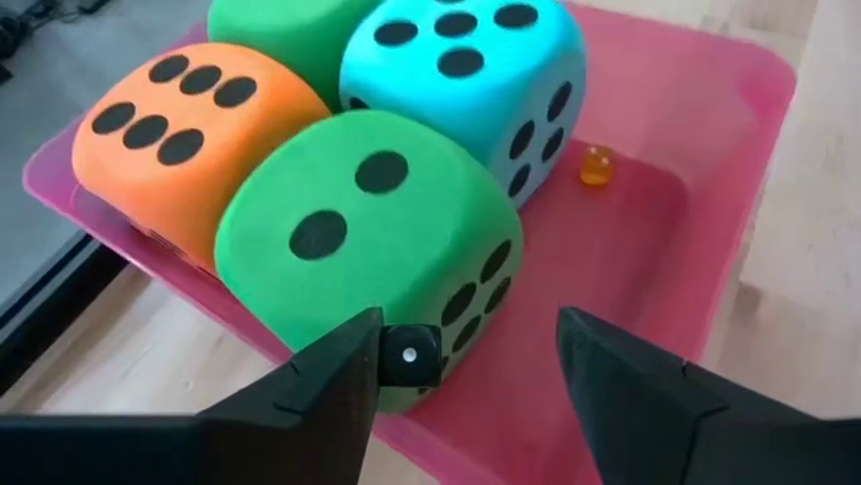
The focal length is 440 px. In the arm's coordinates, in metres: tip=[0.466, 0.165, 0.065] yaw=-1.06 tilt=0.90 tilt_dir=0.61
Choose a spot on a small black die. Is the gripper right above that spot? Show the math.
Small black die: at (408, 353)
Going straight down, the gripper lands at: (484, 393)
Gap right in the picture: about -0.014 m
Gap up in the picture: about -0.011 m (measured parallel to the ground, though from here the point appears above the landing spot)
Picture right, in the arm's axes = (cos(yaw), sin(yaw)) = (cos(-1.06), sin(-1.06)) = (0.489, -0.872)
Picture up, in the arm's axes = (-sin(yaw), cos(yaw)) = (0.872, 0.489)
Move = gap right * picture right + gap up * picture up = -0.014 * (0.489, -0.872) + (-0.011) * (0.872, 0.489) = (-0.016, 0.007) m
New position = tip + move = (0.466, 0.165) + (-0.016, 0.007) = (0.450, 0.172) m
Length of the move = sqrt((-0.016)^2 + 0.007^2) = 0.017 m
Lined up (within 0.02 m)? 0.017 < 0.02, so yes
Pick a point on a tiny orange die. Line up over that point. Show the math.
Tiny orange die: at (596, 165)
Going straight down, the gripper lands at: (484, 393)
Gap right in the picture: about 0.061 m
Gap up in the picture: about 0.103 m
Picture right, in the arm's axes = (cos(yaw), sin(yaw)) = (cos(-1.06), sin(-1.06)) = (0.489, -0.872)
Picture up, in the arm's axes = (-sin(yaw), cos(yaw)) = (0.872, 0.489)
Move = gap right * picture right + gap up * picture up = 0.061 * (0.489, -0.872) + 0.103 * (0.872, 0.489) = (0.120, -0.003) m
New position = tip + move = (0.466, 0.165) + (0.120, -0.003) = (0.586, 0.162) m
Length of the move = sqrt(0.120^2 + (-0.003)^2) = 0.120 m
Lined up already (within 0.02 m)? 0.120 >= 0.02, so no
